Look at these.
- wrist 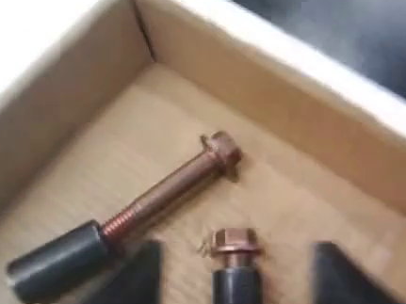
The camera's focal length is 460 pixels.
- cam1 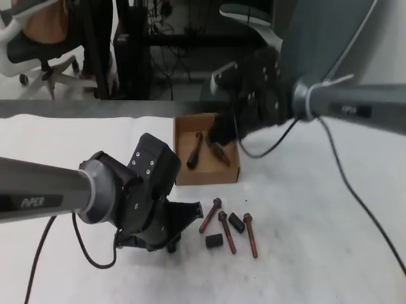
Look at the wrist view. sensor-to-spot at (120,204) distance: 7.9 inches
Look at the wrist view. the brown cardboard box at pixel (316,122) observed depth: 7.0 inches
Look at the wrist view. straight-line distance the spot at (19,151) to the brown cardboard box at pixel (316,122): 4.6 inches
